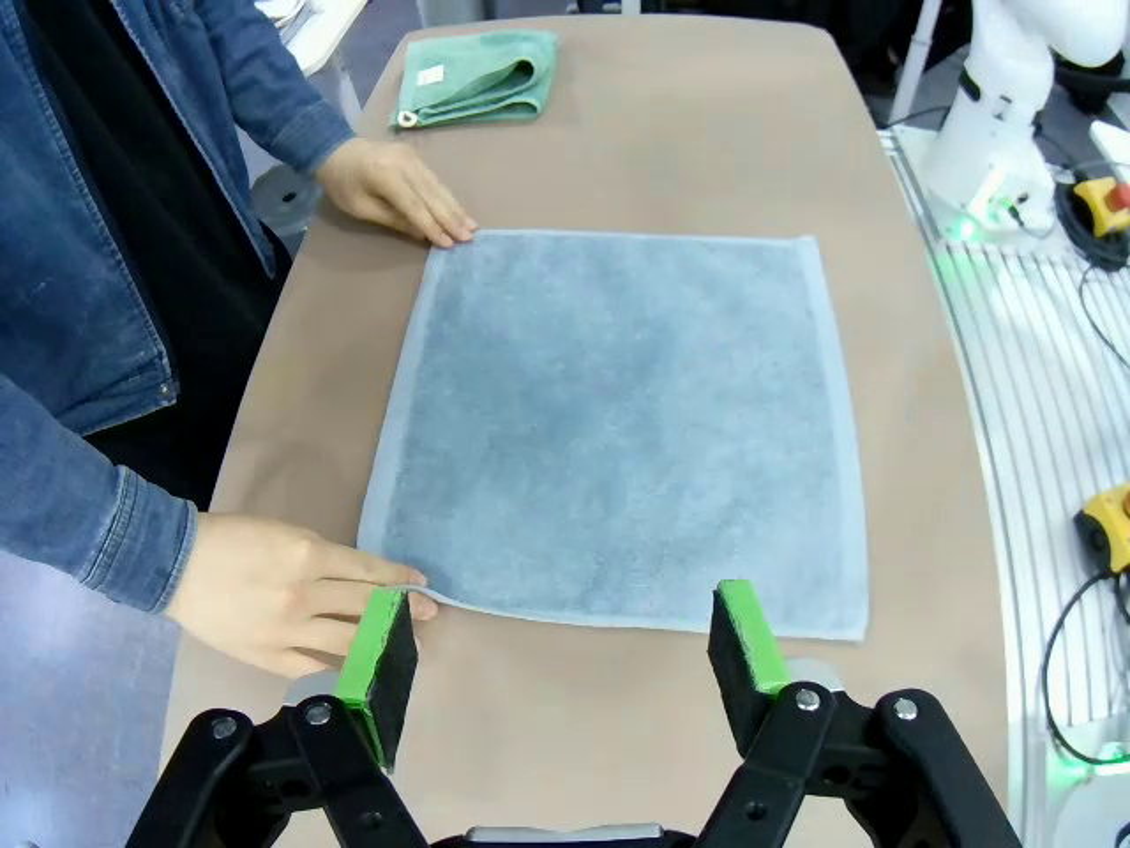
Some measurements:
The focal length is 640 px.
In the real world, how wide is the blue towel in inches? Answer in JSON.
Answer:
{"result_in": 13.9}
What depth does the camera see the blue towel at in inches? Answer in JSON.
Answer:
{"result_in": 18.0}
